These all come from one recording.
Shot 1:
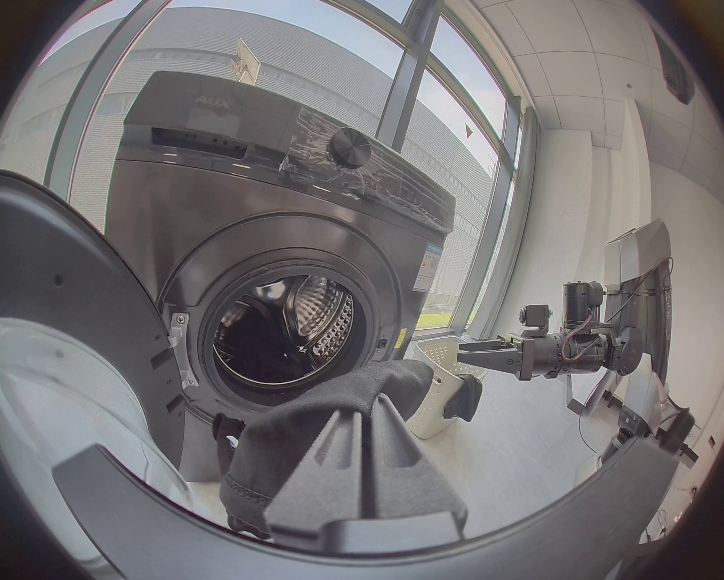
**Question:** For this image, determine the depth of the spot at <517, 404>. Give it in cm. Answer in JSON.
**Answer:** {"answer_cm": 97.8}

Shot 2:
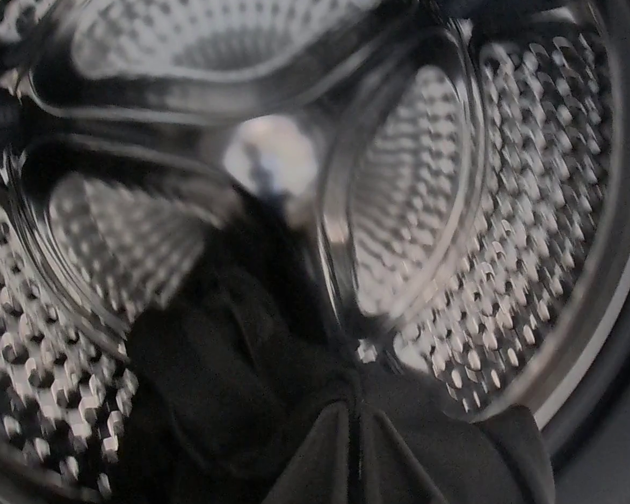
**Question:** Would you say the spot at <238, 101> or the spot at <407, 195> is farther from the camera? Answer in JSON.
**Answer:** {"answer": "spot at <407, 195>"}

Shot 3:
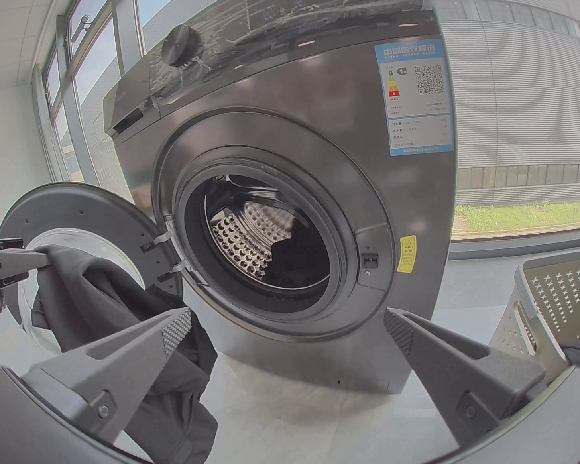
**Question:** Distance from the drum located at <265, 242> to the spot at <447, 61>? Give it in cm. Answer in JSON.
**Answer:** {"answer_cm": 61.9}

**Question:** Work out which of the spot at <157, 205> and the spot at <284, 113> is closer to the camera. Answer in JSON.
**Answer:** {"answer": "spot at <284, 113>"}

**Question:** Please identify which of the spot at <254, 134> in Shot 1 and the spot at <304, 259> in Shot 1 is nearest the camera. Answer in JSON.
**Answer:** {"answer": "spot at <254, 134> in Shot 1"}

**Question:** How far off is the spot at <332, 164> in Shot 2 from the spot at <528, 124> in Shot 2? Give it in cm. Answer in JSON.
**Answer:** {"answer_cm": 20.1}

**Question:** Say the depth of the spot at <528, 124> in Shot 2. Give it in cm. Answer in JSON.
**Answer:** {"answer_cm": 21.4}

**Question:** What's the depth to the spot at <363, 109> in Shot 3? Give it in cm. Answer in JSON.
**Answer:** {"answer_cm": 17.0}

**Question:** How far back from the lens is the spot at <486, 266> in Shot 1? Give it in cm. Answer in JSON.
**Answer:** {"answer_cm": 185.9}

